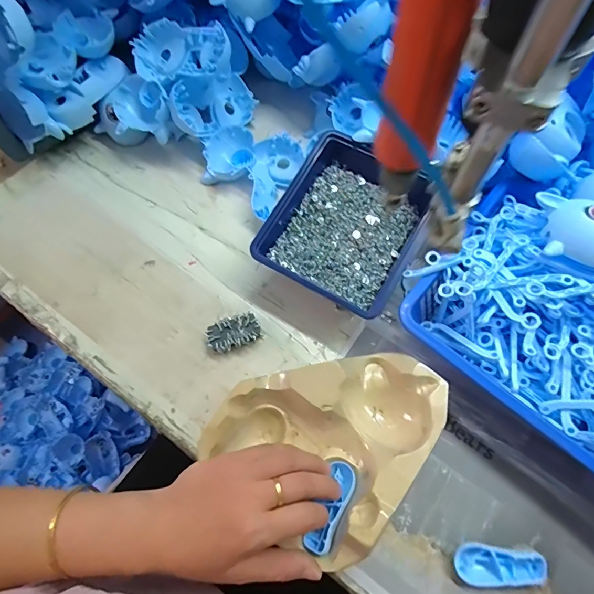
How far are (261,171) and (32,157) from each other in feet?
0.98

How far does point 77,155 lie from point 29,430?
774 millimetres

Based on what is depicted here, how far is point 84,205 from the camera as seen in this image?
1.518ft

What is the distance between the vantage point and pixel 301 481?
0.28 meters

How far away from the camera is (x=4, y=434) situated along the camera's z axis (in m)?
0.97

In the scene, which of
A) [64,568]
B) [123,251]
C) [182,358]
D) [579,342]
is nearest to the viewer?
[64,568]

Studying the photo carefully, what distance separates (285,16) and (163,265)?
35.5cm

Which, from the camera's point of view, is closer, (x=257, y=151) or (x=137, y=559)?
(x=137, y=559)

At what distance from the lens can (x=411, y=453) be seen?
0.31 m

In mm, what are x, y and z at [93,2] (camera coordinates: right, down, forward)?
(-247, -358, 467)

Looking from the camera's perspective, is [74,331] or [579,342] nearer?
[579,342]

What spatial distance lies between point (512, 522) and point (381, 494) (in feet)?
0.43

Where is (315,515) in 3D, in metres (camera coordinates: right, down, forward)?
(0.013, 0.155, 0.274)

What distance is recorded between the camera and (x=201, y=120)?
472mm

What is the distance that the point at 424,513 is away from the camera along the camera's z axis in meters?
0.33

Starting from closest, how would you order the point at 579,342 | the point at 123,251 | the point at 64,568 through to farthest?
the point at 64,568, the point at 579,342, the point at 123,251

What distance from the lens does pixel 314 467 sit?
0.30 metres

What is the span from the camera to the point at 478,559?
0.31 metres

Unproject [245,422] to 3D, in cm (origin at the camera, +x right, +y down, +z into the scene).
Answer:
(-4.6, 11.1, 34.0)

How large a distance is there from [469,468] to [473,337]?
11.8 centimetres

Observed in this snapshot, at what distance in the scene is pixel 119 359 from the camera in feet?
1.31

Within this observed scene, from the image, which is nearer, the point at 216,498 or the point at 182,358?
the point at 216,498

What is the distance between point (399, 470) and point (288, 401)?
10.5 cm
